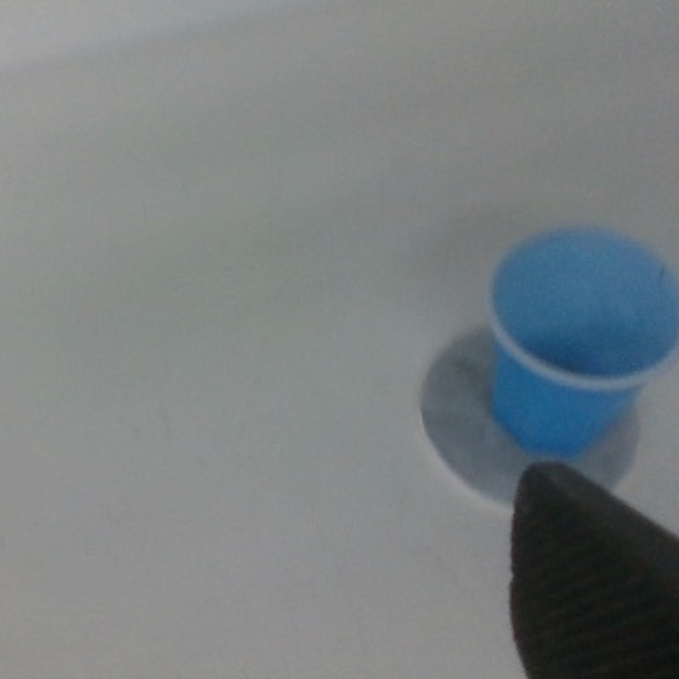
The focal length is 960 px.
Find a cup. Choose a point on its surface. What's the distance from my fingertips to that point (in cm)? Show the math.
Where the fingertips would meet: pixel (229, 532), depth ≈ 11.9 cm
Cup: pixel (593, 321), depth ≈ 38.4 cm
Forward = object depth - fingertip depth = 38.4 - 11.9 = 26.5 cm
Right of the fingertips ≈ 15.3 cm
Down from the fingertips ≈ -2.1 cm
Total distance = sqrt(forward^2 + right^2 + down^2) = sqrt(26.5^2 + 15.3^2 + (-2.1)^2) = 30.7 cm
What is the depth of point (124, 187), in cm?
53.1
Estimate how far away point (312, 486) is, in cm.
40.8
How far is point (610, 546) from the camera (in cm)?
9.3
